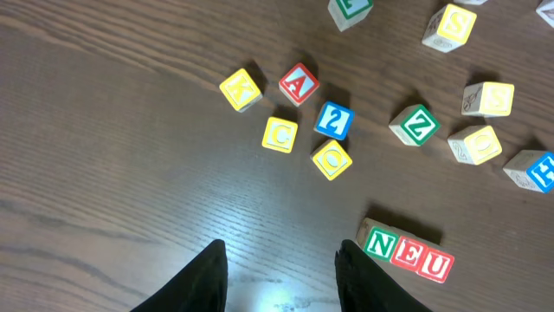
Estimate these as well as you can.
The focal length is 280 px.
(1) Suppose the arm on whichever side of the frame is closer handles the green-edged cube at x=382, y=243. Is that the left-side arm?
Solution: no
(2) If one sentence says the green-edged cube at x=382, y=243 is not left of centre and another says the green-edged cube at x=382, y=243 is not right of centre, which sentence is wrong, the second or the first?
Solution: the second
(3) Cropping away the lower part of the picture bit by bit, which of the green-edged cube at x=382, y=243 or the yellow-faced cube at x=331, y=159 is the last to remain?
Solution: the yellow-faced cube
